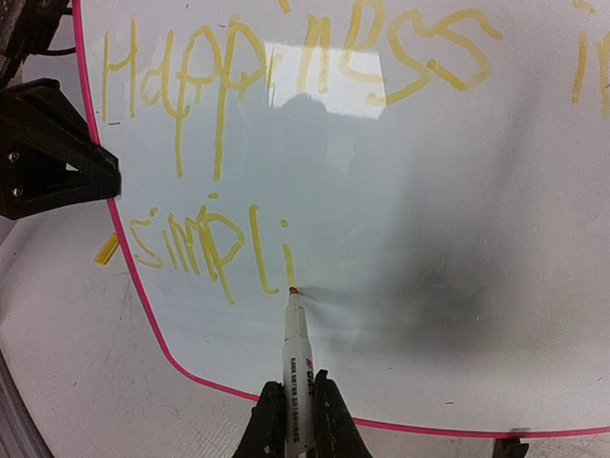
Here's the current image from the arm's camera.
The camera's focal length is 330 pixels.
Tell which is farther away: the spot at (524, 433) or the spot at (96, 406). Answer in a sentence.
Seen from the camera, of the spot at (524, 433) and the spot at (96, 406) the further one is the spot at (96, 406).
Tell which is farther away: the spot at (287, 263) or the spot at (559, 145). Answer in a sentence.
Seen from the camera, of the spot at (287, 263) and the spot at (559, 145) the further one is the spot at (287, 263).
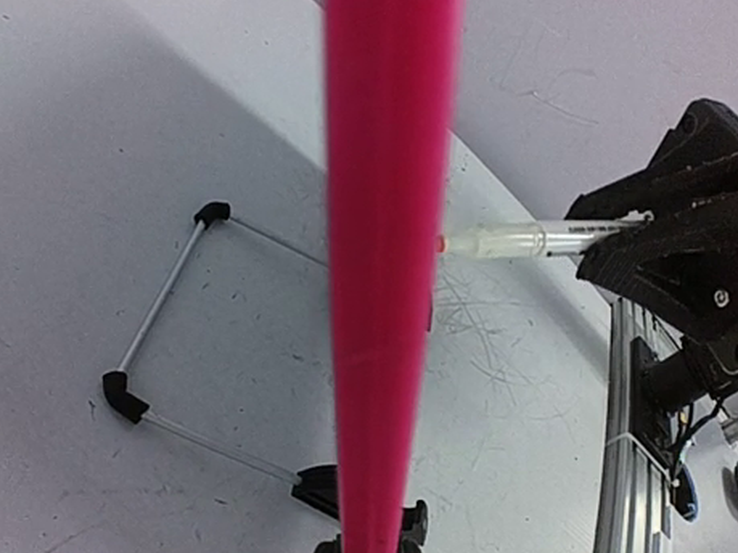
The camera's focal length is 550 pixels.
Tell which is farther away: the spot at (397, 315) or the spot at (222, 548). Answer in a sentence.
Seen from the camera, of the spot at (397, 315) and the spot at (222, 548) the further one is the spot at (222, 548).
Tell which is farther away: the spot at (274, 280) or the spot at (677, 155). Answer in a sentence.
Seen from the camera, of the spot at (274, 280) and the spot at (677, 155) the further one is the spot at (274, 280).
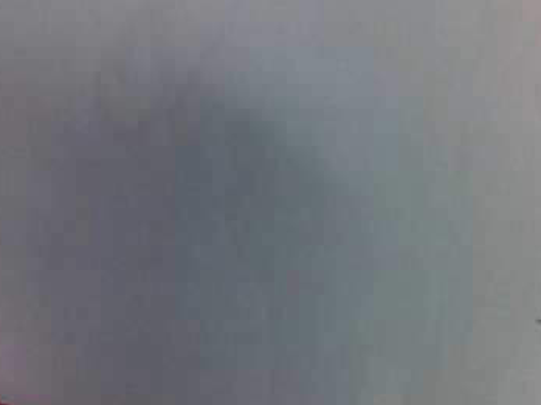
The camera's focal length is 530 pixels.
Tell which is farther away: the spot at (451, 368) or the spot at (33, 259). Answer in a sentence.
Seen from the camera, of the spot at (451, 368) and the spot at (33, 259) the further one is the spot at (33, 259).
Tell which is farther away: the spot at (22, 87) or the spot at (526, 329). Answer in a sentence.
Seen from the camera, of the spot at (22, 87) and the spot at (526, 329) the further one is the spot at (22, 87).
